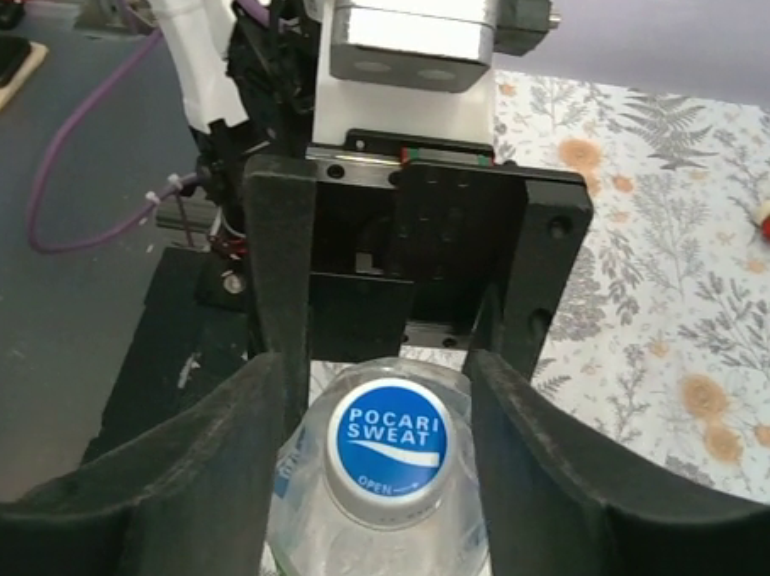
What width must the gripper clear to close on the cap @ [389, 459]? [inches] roughly 1.1 inches
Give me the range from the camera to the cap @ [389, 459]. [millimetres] Looks like 143 millimetres.
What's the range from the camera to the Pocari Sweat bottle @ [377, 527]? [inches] About 5.8 inches.
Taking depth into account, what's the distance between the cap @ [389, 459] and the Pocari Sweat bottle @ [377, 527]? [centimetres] I'd say 1.8 centimetres.
